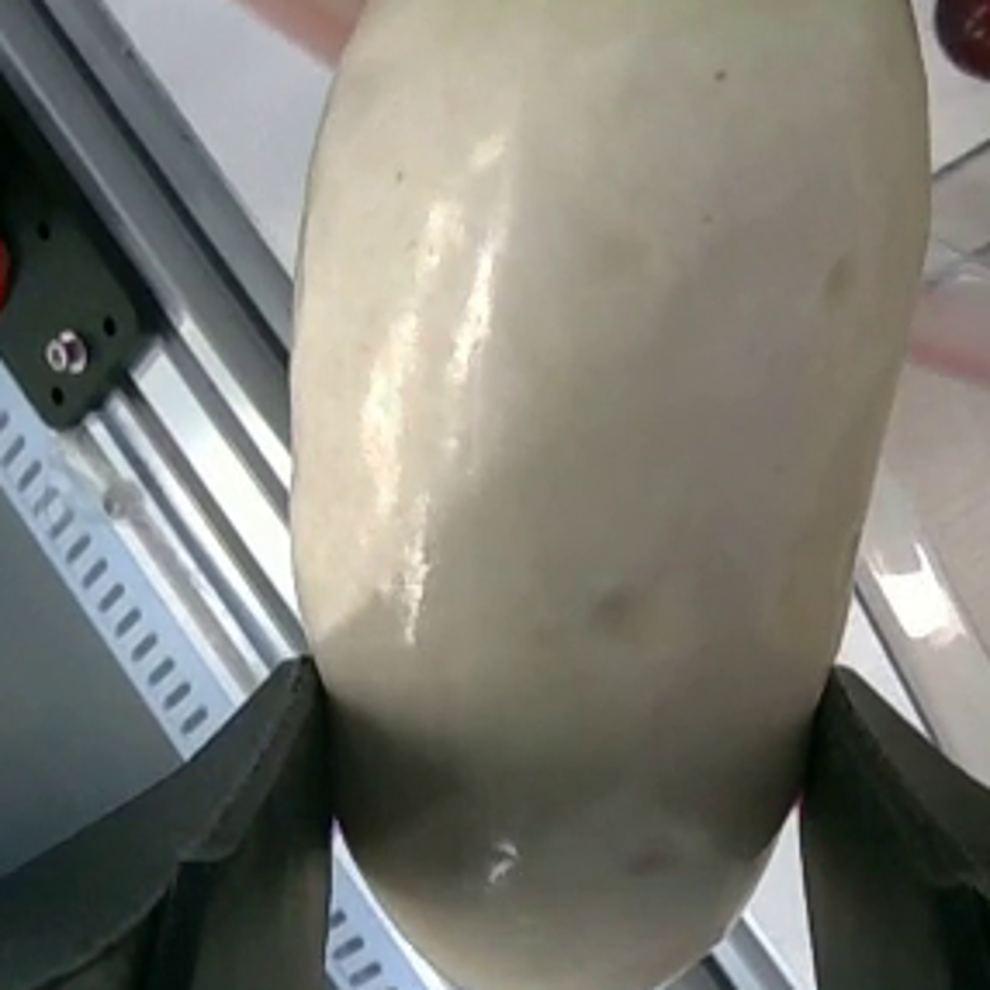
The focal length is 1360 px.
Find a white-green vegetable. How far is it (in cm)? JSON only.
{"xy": [614, 247], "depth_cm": 10.5}
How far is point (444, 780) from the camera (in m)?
0.12
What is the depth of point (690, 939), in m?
0.14
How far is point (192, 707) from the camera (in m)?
0.49
